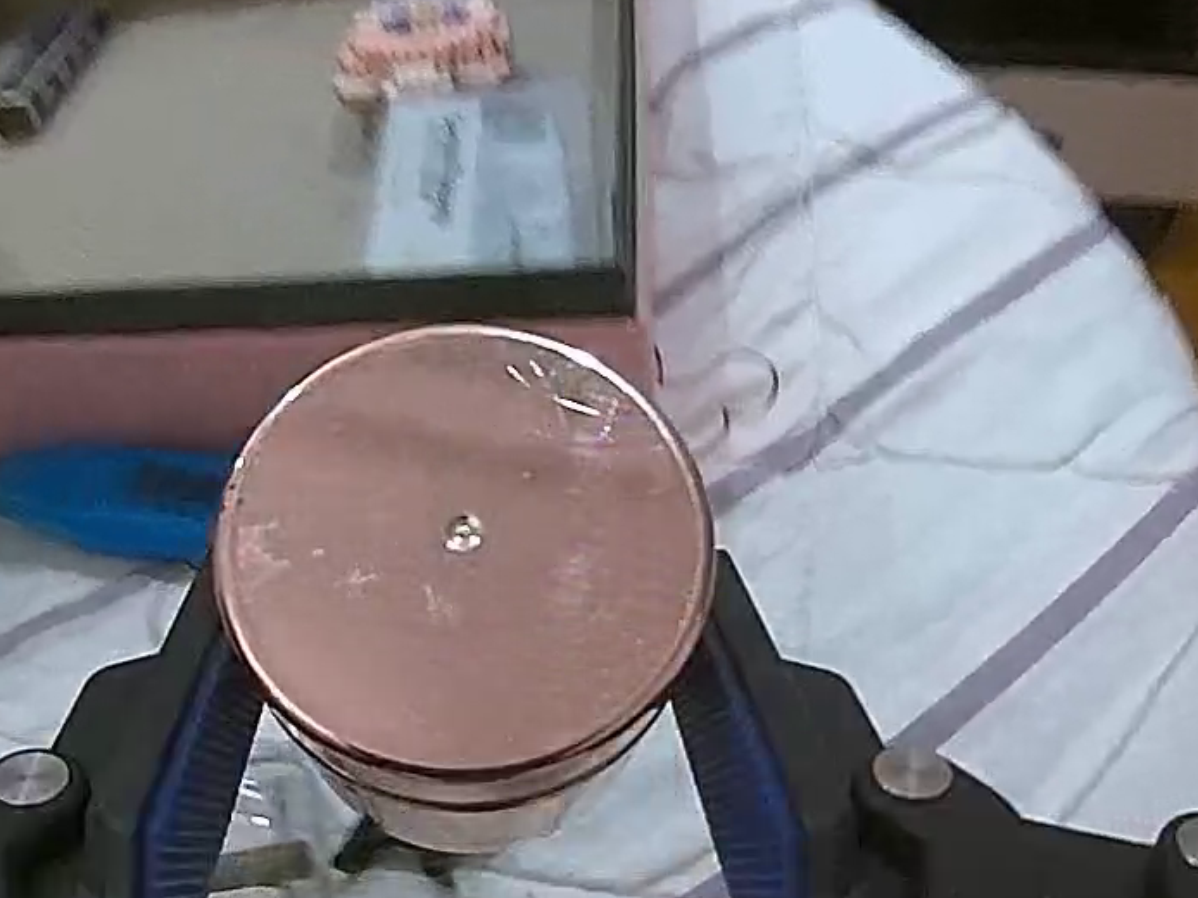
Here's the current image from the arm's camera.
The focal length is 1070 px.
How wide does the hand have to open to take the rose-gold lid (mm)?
46mm
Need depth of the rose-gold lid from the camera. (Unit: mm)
96mm
